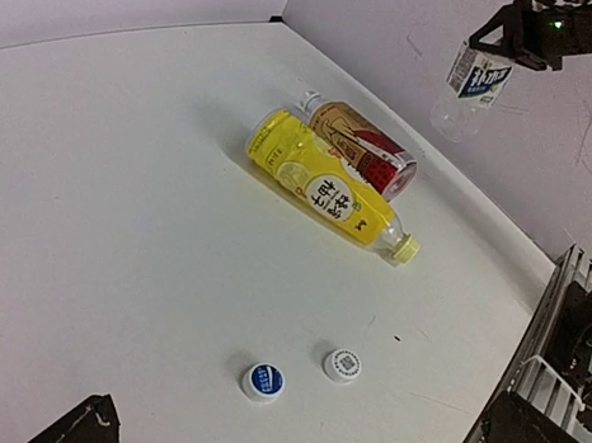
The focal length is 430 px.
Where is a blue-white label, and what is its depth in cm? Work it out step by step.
Pixel: (268, 380)
Edges: (255, 368), (279, 392)
Apparent span = √((279 − 255)² + (392 − 368)²) = 34 px
Real span ≈ 2.5 cm
Distance = focal length × real span / apparent span = 430 × 2.5 / 34 = 31.6 cm
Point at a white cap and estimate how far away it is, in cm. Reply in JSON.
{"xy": [342, 364], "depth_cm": 34.6}
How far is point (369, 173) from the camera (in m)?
0.508
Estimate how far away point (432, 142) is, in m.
0.765
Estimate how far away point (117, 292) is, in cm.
32.4
